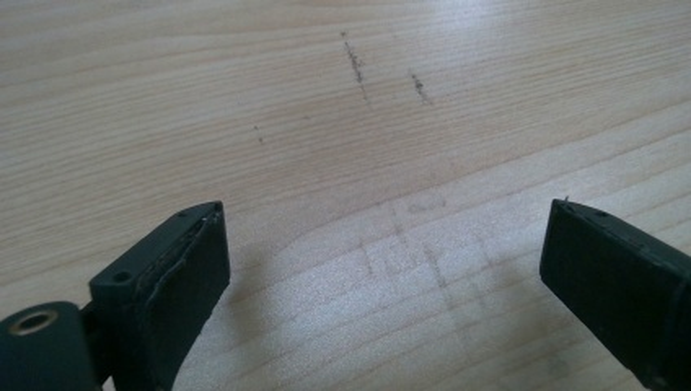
Input: Could you estimate how far the surface at x=230, y=217 is from the camera in millimeters? Return JSON.
Output: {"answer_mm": 119}
Input: Is the surface at x=136, y=98 nearer to the camera than the surface at x=351, y=207, or the other way round? Return JSON.
Output: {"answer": "surface at x=351, y=207"}
Input: Could you work out the distance between the surface at x=351, y=207 and the surface at x=136, y=98 in millimeters? Return JSON.
Output: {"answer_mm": 100}
Input: How much farther into the scene does the surface at x=67, y=72 lie than the surface at x=598, y=269 in millimeters? Return JSON.
Output: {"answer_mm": 76}
Input: Guess how far the surface at x=357, y=25 is from the lens. Report lengths in millimeters. Return JSON.
Output: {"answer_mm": 156}
Input: Need depth of the surface at x=659, y=61 from the camera. Report lengths in millimeters. Return JSON.
Output: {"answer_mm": 140}
